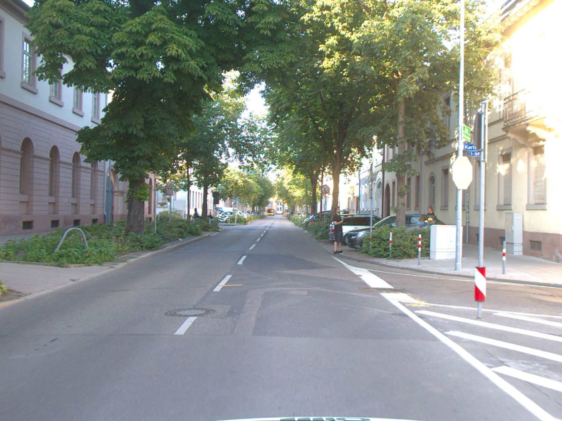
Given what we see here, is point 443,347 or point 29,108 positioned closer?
point 443,347

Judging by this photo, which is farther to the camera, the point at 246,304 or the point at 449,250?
the point at 449,250

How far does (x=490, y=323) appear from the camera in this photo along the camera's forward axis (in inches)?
324

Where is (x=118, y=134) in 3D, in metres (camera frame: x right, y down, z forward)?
(-6.05, -2.70, 21.23)

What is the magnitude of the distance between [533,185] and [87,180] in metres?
24.6

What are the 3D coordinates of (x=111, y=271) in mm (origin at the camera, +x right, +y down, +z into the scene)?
(-4547, 1546, 15325)

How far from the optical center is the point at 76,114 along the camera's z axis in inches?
1235

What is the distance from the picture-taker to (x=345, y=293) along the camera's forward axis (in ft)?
37.1

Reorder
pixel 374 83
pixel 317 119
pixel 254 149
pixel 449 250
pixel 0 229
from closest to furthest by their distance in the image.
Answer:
pixel 449 250 → pixel 374 83 → pixel 0 229 → pixel 317 119 → pixel 254 149

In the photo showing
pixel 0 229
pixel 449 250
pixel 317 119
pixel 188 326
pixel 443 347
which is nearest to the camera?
pixel 443 347

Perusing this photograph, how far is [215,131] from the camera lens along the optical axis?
39887mm

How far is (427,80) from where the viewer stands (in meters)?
20.6

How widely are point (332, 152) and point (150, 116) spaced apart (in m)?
17.9

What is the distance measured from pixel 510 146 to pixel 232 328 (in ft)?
56.5

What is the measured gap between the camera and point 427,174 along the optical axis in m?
33.5

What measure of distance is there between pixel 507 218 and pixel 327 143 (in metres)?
12.4

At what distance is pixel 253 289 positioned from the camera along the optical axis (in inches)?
459

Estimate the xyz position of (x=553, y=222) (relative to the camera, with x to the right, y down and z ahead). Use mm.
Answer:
(8717, 376, 17944)

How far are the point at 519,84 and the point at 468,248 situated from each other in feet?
20.8

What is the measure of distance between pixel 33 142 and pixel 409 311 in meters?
22.2

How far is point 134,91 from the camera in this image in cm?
2180

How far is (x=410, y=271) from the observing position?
55.3ft

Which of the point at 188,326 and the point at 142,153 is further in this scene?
the point at 142,153
